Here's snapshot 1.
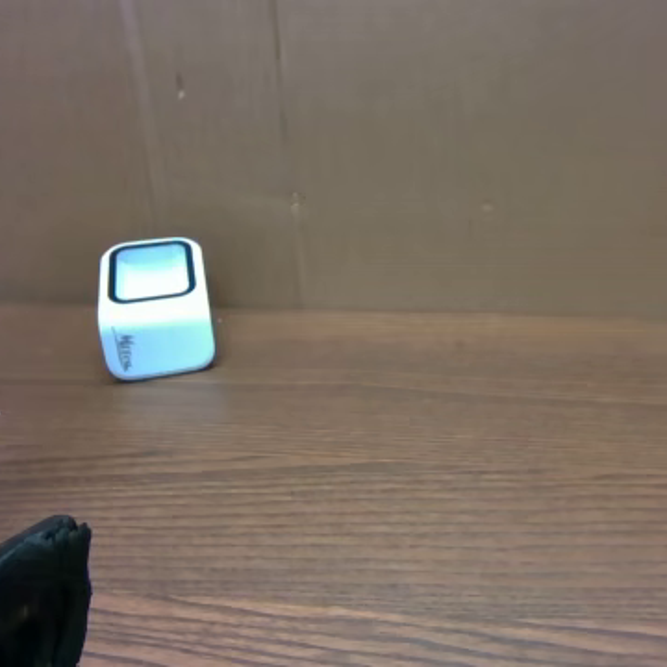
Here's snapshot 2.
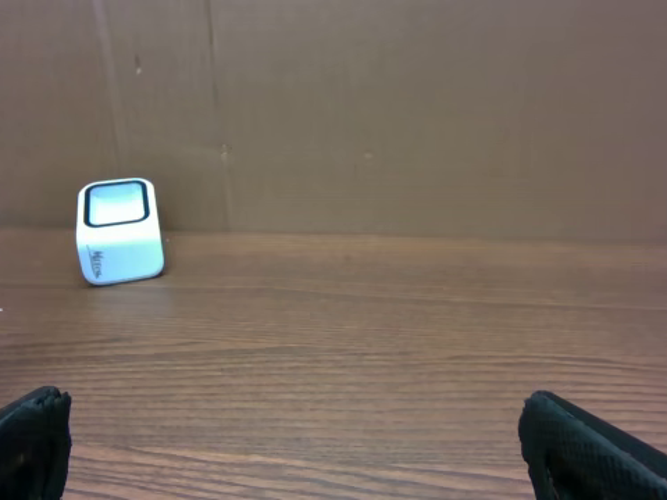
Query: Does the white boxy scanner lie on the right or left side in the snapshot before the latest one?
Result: left
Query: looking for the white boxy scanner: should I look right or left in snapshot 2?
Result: left
